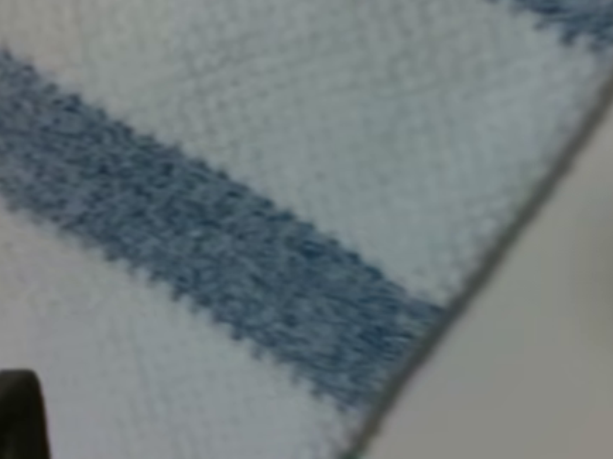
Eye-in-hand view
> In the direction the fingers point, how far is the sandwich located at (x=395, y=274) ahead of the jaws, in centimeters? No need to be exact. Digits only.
no sandwich in this image
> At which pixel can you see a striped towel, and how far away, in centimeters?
(x=243, y=150), 28 centimeters
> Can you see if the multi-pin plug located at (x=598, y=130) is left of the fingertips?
no multi-pin plug in view
